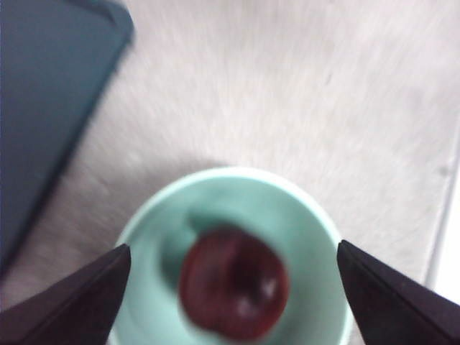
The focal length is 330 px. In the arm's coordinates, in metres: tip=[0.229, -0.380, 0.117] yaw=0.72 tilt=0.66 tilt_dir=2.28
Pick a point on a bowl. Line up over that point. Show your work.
Bowl: pixel (313, 223)
Where the gripper would land: (237, 257)
Error right in the picture ≈ 0.040 m
Error up in the picture ≈ 0.018 m
Picture right, in the arm's axes = (cos(yaw), sin(yaw)) = (cos(0.72), sin(0.72)) = (0.752, 0.659)
Picture up, in the arm's axes = (-sin(yaw), cos(yaw)) = (-0.659, 0.752)
Move = error right * picture right + error up * picture up = 0.040 * (0.752, 0.659) + 0.018 * (-0.659, 0.752) = (0.018, 0.040) m
New position = tip + move = (0.229, -0.380) + (0.018, 0.040) = (0.247, -0.340) m
Length of the move = sqrt(0.018^2 + 0.040^2) = 0.044 m
Lined up to begin with (within 0.02 m)? 0.044 >= 0.02, so no
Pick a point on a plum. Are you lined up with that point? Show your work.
Plum: pixel (234, 284)
Where the gripper would land: (237, 257)
Error right in the picture ≈ -0.002 m
Error up in the picture ≈ -0.013 m
Picture right, in the arm's axes = (cos(yaw), sin(yaw)) = (cos(0.72), sin(0.72)) = (0.752, 0.659)
Picture up, in the arm's axes = (-sin(yaw), cos(yaw)) = (-0.659, 0.752)
Move = error right * picture right + error up * picture up = -0.002 * (0.752, 0.659) + (-0.013) * (-0.659, 0.752) = (0.007, -0.011) m
New position = tip + move = (0.229, -0.380) + (0.007, -0.011) = (0.236, -0.391) m
Length of the move = sqrt(0.007^2 + (-0.011)^2) = 0.013 m
Lined up (within 0.02 m)? 0.013 < 0.02, so yes
